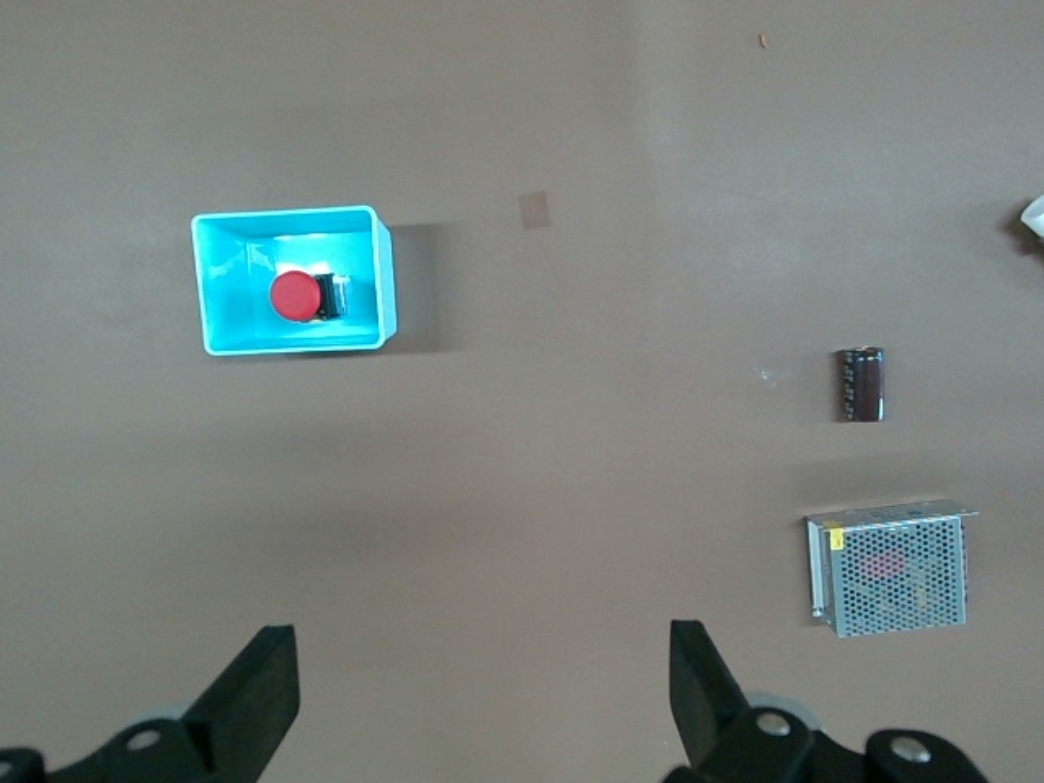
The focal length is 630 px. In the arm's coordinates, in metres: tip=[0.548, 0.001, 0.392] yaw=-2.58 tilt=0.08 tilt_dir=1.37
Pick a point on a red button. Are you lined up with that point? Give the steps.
Red button: pixel (296, 294)
Where the gripper would land: (539, 404)
Error right in the image ≈ -0.181 m
Error up in the image ≈ 0.099 m
Image right, in the arm's axes = (cos(yaw), sin(yaw)) = (cos(-2.58), sin(-2.58)) = (-0.846, -0.533)
Image up, in the arm's axes = (-sin(yaw), cos(yaw)) = (0.533, -0.846)
Move = error right · image right + error up · image up = -0.181 · (-0.846, -0.533) + 0.099 · (0.533, -0.846) = (0.206, 0.013) m
Goal = tip + move = (0.548, 0.001) + (0.206, 0.013) = (0.754, 0.014) m
Distance to move = √(0.206² + 0.013²) = 0.206 m
Lined up (within 0.02 m)? 0.206 ≥ 0.02, so no
